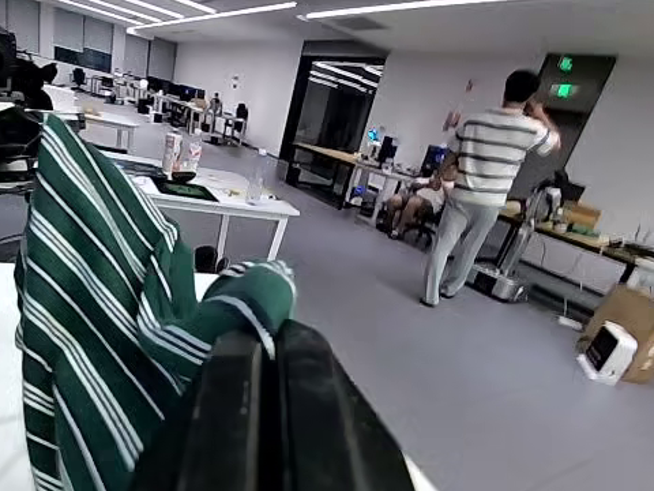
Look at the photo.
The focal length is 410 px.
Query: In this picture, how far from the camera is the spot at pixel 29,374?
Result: 11.5 cm
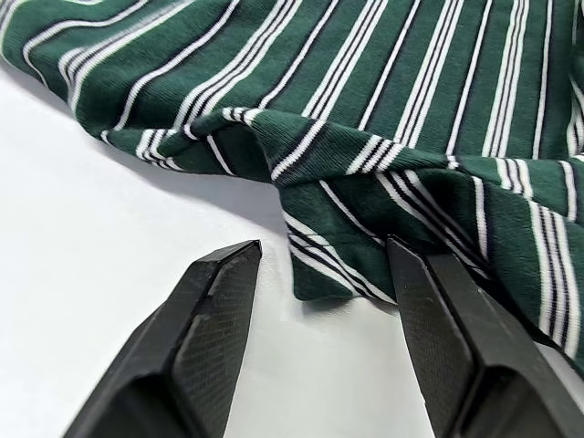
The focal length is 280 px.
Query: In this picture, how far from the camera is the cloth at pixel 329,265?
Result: 9.3 cm
